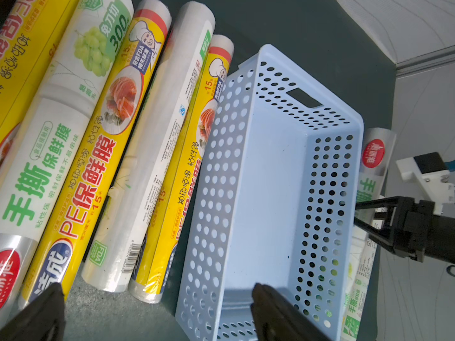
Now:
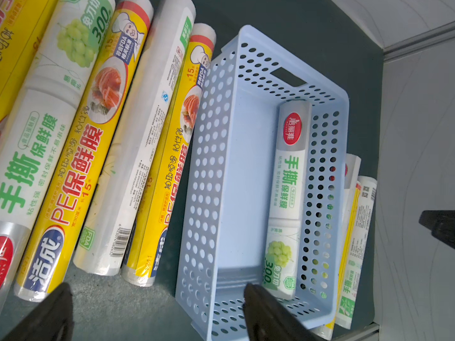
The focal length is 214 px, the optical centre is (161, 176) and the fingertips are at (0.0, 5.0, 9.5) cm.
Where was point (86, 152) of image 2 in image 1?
[98, 163]
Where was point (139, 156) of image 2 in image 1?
[154, 171]
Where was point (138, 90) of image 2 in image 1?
[155, 102]
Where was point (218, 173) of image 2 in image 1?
[229, 193]
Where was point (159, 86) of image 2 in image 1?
[178, 99]
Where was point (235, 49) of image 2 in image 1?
[254, 67]
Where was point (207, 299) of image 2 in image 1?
[210, 324]
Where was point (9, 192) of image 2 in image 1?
[18, 204]
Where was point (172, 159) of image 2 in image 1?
[187, 173]
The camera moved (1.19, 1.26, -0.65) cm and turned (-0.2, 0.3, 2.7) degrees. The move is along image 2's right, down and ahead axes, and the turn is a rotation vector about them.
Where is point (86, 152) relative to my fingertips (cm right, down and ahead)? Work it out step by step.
Same point in image 1: (98, 163)
Lens distortion: small
Without the rotation = (98, 163) rotated by (0.2, -0.3, -2.7) degrees = (96, 165)
Disparity in y = 165 - 152 = 13 px
Pixels from centre = 165 - 176 = -11 px
Depth = (focal length · move down - pixels from centre · move ahead) / disparity = (214 · 1.26 - (-11) · (-0.65)) / 13 = (269.64 - 7.15) / 13 = 262.49 / 13 = 20.2 cm
Right of the camera = (x - centre x) · depth / focal length = (86 - 161) · 20.2 / 214 = -7.1 cm
Down from the camera = (y - centre y) · depth / focal length = (152 - 176) · 20.2 / 214 = -2.3 cm
From the fingertips = (right, down, depth) - fingertips = (-7.1, -2.3, 20.2) - (0.0, 5.0, 9.5) = (-7.1, -7.3, 10.7) cm
Between the fingers? no
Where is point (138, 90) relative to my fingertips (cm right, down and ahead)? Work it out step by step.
Same point in image 1: (155, 102)
Lens distortion: small, but non-square pixels can throw off triangulation
Estimated depth ≈ 23.1 cm
Right of the camera ≈ -2.4 cm
Down from the camera ≈ -8.7 cm
From the fingertips = (right, down, depth) - fingertips = (-2.4, -8.7, 23.1) - (0.0, 5.0, 9.5) = (-2.4, -13.7, 13.6) cm
Between the fingers? no
